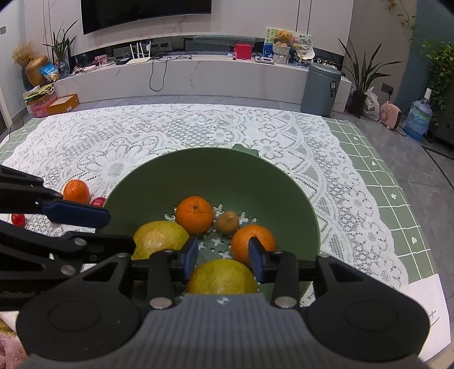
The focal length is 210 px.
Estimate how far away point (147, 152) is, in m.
0.37
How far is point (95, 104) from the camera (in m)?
1.58
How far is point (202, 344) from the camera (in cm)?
3.8
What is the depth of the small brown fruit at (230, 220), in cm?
24.2
